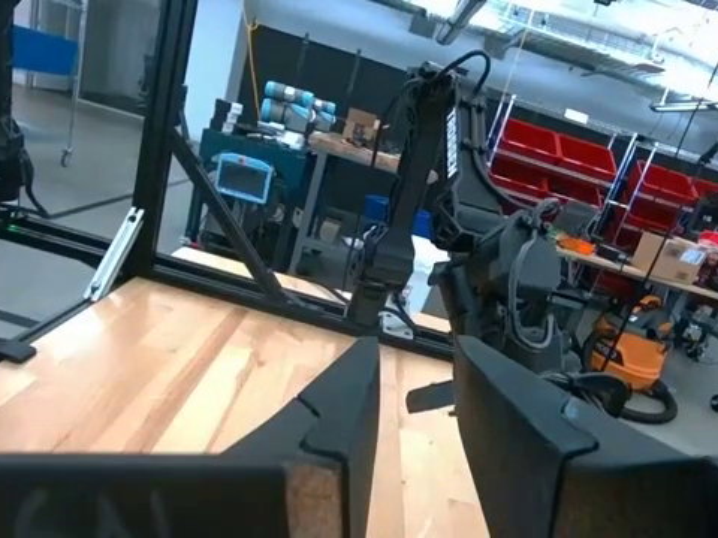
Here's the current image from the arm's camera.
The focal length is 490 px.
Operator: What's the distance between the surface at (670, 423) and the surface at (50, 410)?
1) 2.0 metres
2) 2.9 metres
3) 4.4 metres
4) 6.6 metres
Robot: 2
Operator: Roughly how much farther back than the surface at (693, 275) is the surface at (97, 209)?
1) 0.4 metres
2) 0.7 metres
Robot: 1
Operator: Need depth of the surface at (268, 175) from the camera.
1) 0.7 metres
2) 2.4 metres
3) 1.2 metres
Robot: 2
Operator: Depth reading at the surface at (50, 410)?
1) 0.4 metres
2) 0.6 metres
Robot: 1
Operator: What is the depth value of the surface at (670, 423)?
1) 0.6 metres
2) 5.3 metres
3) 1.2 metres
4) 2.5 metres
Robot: 4
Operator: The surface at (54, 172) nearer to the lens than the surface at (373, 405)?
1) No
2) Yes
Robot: 1
